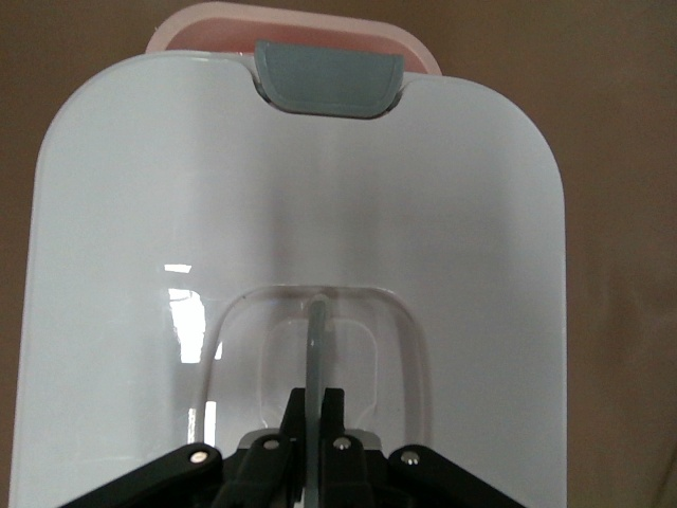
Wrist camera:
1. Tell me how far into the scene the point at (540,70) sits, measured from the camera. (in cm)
I'd estimate 50.3 cm.
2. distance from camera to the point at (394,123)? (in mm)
Roughly 186 mm.
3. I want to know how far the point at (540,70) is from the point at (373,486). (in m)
It comes to 0.548 m.
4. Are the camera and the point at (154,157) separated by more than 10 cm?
yes
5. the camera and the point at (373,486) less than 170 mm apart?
yes
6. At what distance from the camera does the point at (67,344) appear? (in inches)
I'd estimate 6.1 in.
